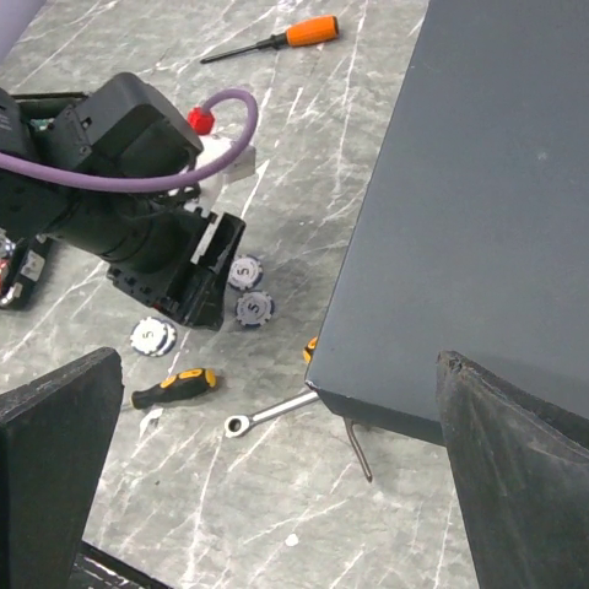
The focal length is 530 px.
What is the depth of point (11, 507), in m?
0.09
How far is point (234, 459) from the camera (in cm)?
47.9
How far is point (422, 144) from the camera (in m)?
0.20
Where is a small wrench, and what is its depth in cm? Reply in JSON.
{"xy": [241, 423], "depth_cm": 49.1}
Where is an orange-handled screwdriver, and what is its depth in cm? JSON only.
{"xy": [313, 31], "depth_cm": 65.7}
